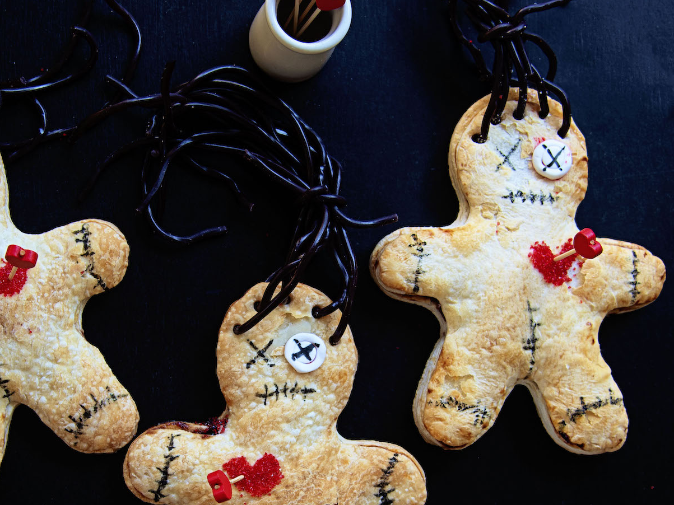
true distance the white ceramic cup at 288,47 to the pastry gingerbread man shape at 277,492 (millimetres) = 160
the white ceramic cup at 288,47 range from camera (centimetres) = 39.1
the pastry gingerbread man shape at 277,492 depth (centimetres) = 39.5
